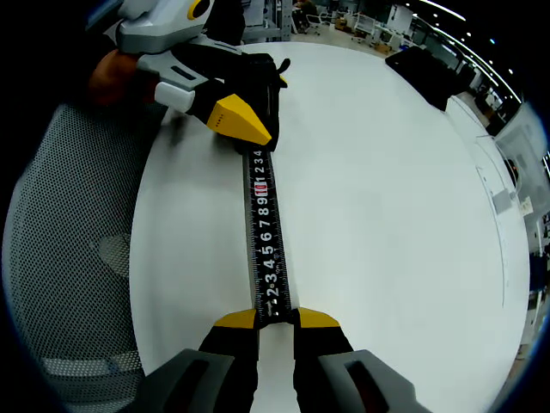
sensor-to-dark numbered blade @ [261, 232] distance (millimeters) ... 123
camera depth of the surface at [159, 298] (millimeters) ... 122
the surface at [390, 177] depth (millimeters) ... 163
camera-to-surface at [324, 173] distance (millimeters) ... 161
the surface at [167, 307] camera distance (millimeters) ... 120
